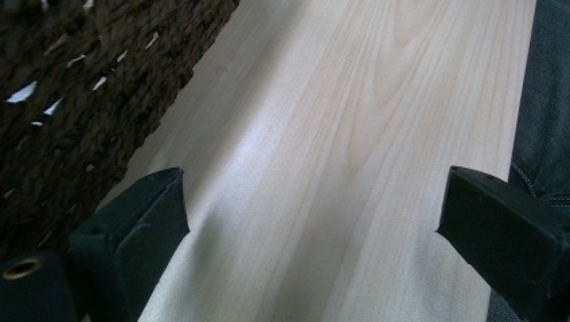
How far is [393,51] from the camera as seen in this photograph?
6.35 inches

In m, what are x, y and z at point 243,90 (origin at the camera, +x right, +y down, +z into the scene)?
(-0.020, -0.035, 0.143)

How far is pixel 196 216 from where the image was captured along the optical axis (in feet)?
0.396

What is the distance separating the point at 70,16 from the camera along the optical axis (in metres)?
0.077

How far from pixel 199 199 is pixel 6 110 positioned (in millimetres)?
68

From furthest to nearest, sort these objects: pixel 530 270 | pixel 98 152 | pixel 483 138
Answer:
pixel 483 138
pixel 98 152
pixel 530 270

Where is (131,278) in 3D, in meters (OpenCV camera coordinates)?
(-0.034, 0.026, 0.064)

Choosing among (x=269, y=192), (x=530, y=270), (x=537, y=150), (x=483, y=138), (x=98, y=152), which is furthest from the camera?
(x=537, y=150)

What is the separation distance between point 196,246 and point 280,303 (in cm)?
4.0

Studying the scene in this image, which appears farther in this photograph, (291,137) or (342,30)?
(342,30)

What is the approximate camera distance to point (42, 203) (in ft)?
0.297

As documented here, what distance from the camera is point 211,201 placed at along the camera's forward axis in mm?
124

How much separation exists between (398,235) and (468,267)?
0.106 ft

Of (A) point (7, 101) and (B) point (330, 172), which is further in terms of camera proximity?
(B) point (330, 172)

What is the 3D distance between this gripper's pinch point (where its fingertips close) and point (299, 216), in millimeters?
20

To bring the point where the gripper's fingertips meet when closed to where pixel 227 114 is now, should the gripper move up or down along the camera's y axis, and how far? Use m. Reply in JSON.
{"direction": "up", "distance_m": 0.029}

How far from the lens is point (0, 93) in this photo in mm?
68

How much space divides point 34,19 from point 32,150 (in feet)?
0.116

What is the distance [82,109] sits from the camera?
0.092 m

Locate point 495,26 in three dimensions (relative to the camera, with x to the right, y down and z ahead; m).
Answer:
(0.128, -0.082, 0.176)

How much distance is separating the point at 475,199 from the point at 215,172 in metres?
0.096

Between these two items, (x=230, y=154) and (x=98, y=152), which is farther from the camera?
(x=230, y=154)

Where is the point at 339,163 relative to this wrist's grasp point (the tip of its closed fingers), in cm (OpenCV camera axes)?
(1.6, -0.7, 2.2)

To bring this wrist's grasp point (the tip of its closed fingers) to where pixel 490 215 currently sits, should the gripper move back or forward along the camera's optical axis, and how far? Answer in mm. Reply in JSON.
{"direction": "back", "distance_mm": 39}

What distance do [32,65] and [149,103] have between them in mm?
48

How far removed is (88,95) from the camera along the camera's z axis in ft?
0.300

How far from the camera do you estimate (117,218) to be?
0.064 meters
